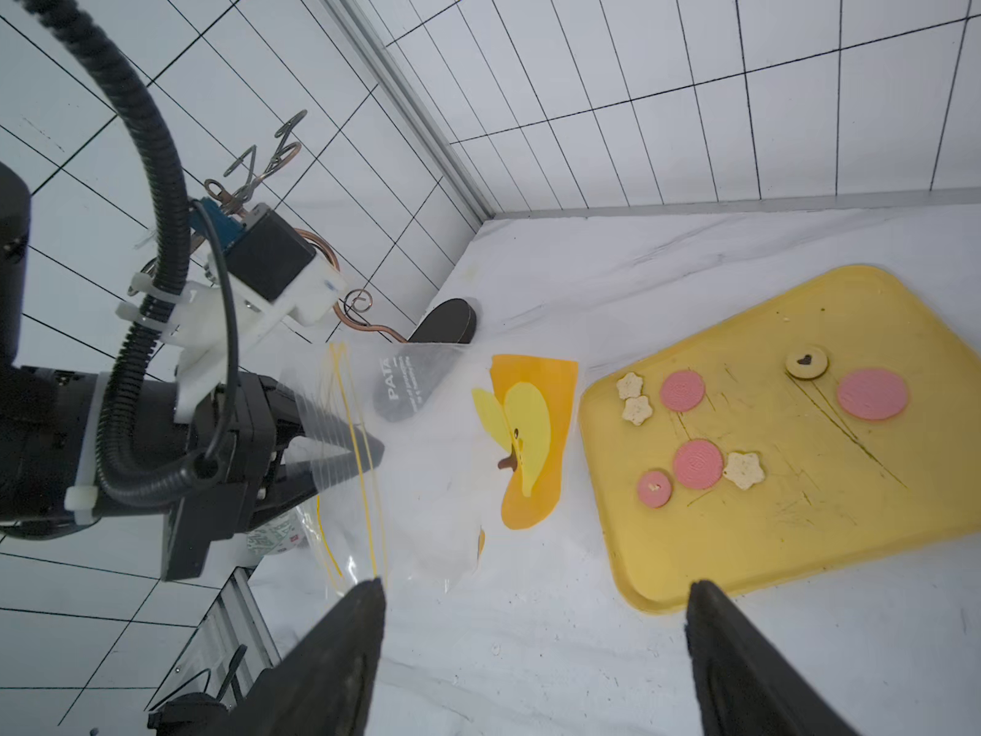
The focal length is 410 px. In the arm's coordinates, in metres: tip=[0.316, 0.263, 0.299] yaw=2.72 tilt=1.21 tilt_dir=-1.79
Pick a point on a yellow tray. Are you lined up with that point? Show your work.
Yellow tray: at (854, 509)
Where the gripper would land if lowered straight down: (730, 695)
Error right in the image ≈ 0.114 m
Error up in the image ≈ 0.098 m
Image right, in the arm's axes = (cos(yaw), sin(yaw)) = (cos(2.72), sin(2.72)) = (-0.912, 0.409)
Image up, in the arm's axes = (-sin(yaw), cos(yaw)) = (-0.409, -0.912)
Move = error right × image right + error up × image up = 0.114 × (-0.912, 0.409) + 0.098 × (-0.409, -0.912) = (-0.144, -0.043) m
Target = tip + move = (0.316, 0.263) + (-0.144, -0.043) = (0.172, 0.220) m
Distance to move = √((-0.144)² + (-0.043)²) = 0.150 m
Lined up (within 0.02 m)? 0.150 ≥ 0.02, so no
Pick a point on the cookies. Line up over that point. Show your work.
Cookies: at (699, 463)
Where the gripper would land if lowered straight down: (730, 695)
Error right in the image ≈ 0.019 m (measured parallel to the ground, though from here the point appears left of the landing spot)
Error up in the image ≈ 0.154 m
Image right, in the arm's axes = (cos(yaw), sin(yaw)) = (cos(2.72), sin(2.72)) = (-0.912, 0.409)
Image up, in the arm's axes = (-sin(yaw), cos(yaw)) = (-0.409, -0.912)
Move = error right × image right + error up × image up = 0.019 × (-0.912, 0.409) + 0.154 × (-0.409, -0.912) = (-0.080, -0.133) m
Target = tip + move = (0.316, 0.263) + (-0.080, -0.133) = (0.236, 0.130) m
Distance to move = √((-0.080)² + (-0.133)²) = 0.155 m
Lined up already (within 0.02 m)? 0.155 ≥ 0.02, so no
